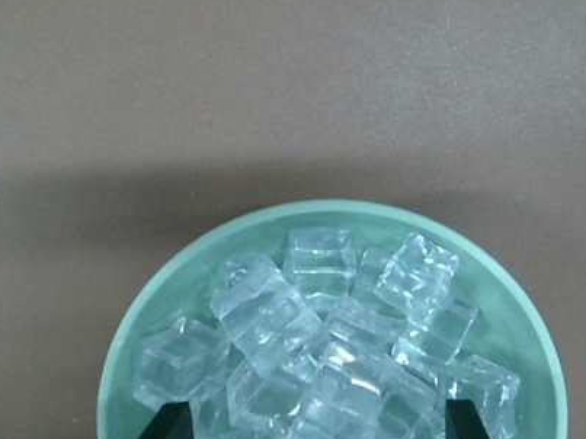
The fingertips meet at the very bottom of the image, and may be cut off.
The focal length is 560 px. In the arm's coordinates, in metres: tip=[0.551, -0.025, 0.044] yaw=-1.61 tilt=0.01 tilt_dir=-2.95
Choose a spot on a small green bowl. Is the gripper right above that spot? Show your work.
Small green bowl: at (178, 290)
Going straight down, the gripper lands at: (319, 411)
Gap right in the picture ≈ -0.040 m
Gap up in the picture ≈ 0.039 m
Picture right, in the arm's axes = (cos(yaw), sin(yaw)) = (cos(-1.61), sin(-1.61)) = (-0.039, -0.999)
Picture up, in the arm's axes = (-sin(yaw), cos(yaw)) = (0.999, -0.039)
Move = gap right * picture right + gap up * picture up = -0.040 * (-0.039, -0.999) + 0.039 * (0.999, -0.039) = (0.041, 0.038) m
Target = tip + move = (0.551, -0.025) + (0.041, 0.038) = (0.592, 0.013) m
Length of the move = sqrt(0.041^2 + 0.038^2) = 0.056 m
Lined up (within 0.02 m)? 0.056 >= 0.02, so no
